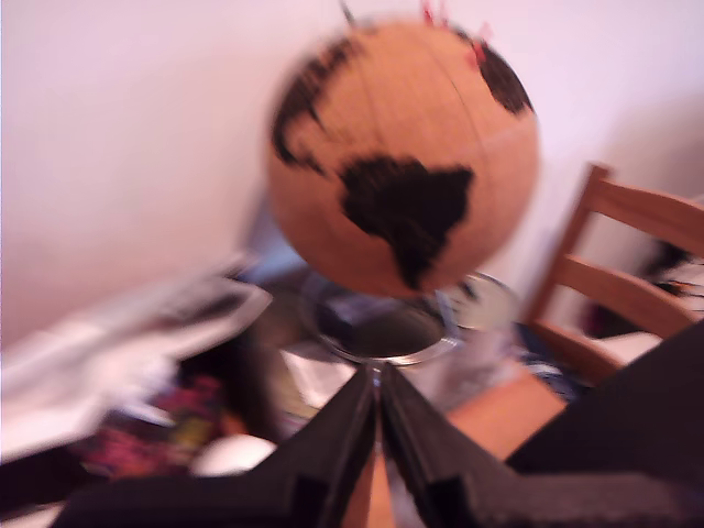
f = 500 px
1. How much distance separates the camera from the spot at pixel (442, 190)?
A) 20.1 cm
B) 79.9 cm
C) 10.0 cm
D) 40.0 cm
D
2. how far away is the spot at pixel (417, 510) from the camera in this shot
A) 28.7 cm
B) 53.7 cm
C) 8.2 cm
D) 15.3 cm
C
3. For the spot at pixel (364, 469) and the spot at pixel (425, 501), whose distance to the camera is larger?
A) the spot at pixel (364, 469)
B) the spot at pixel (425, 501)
A
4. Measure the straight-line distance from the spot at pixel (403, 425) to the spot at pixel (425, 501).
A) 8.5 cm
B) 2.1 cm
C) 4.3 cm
B
